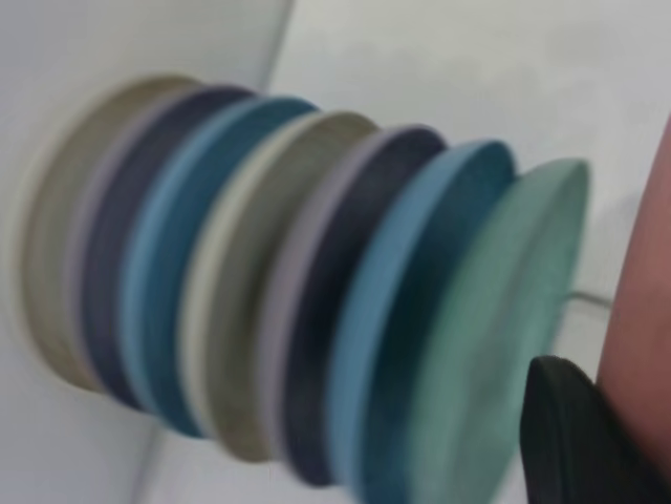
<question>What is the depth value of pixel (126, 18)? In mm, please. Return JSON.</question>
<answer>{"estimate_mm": 421}</answer>
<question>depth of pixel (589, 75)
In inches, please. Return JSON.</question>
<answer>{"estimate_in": 16.7}</answer>
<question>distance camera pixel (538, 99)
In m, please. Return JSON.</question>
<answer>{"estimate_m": 0.433}</answer>
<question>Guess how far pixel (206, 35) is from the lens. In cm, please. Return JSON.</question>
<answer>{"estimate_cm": 47.2}</answer>
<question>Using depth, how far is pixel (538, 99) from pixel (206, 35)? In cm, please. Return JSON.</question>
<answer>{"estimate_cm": 24.1}</answer>
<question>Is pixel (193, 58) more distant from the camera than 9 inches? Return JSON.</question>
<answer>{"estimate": true}</answer>
